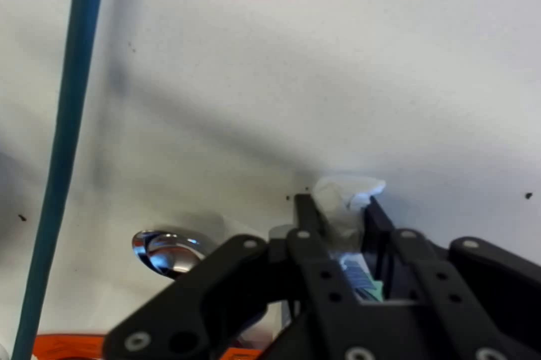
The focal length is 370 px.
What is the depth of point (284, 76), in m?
0.151
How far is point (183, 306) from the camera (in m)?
0.091
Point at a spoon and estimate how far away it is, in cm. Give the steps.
Position in the image: (168, 252)
Endpoints: (161, 274), (175, 232)
Apparent size = sqrt((175 - 161)^2 + (274 - 232)^2) = 44 px
Actual size: about 2.3 cm
Depth = focal length * actual size / apparent size = 370 * 2.3 / 44 = 19.3 cm
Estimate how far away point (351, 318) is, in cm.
8.0
